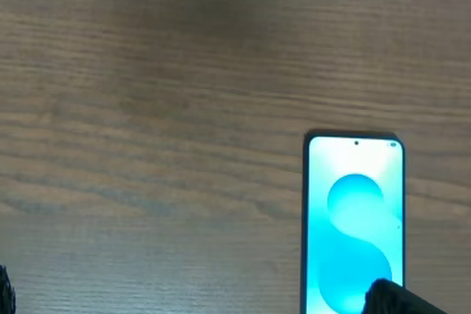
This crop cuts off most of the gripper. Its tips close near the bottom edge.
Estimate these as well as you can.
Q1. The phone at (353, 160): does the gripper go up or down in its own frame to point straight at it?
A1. Down

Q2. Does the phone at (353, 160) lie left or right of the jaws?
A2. Right

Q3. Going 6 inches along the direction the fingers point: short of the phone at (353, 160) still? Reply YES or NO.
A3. YES

